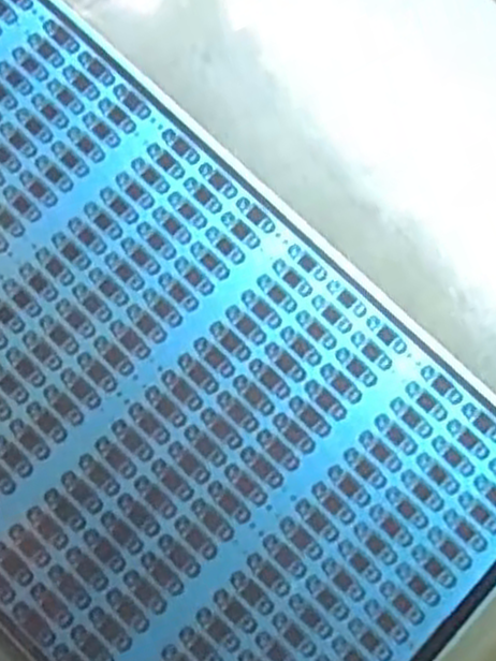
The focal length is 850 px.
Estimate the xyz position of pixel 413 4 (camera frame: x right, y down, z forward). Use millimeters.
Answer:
(95, -190, 507)

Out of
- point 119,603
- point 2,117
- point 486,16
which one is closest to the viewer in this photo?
point 119,603

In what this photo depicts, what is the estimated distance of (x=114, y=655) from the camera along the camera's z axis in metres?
0.405

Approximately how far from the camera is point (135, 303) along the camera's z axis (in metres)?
0.442

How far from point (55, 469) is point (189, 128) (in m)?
0.197

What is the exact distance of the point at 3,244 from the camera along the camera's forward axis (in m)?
0.440

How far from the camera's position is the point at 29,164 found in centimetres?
45.1

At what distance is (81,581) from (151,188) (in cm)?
20.7

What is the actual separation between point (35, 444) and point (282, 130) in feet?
0.710

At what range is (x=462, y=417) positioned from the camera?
1.481 feet

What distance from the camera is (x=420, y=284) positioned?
46.9 cm

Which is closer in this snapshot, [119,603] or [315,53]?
[119,603]

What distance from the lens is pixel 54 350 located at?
432mm

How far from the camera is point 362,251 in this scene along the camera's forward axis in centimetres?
46.6

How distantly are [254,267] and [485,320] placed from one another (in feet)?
0.413

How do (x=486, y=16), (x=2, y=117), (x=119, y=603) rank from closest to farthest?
(x=119, y=603) → (x=2, y=117) → (x=486, y=16)

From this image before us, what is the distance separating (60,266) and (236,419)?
0.122 meters

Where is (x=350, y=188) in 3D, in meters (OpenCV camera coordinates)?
(0.055, -0.078, 0.471)

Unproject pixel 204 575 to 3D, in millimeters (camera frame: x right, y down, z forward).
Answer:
(-22, 120, 417)

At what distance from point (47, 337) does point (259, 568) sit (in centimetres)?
15.8

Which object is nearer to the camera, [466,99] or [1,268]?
[1,268]

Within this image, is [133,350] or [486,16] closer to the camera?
[133,350]

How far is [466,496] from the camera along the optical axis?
44.4 cm
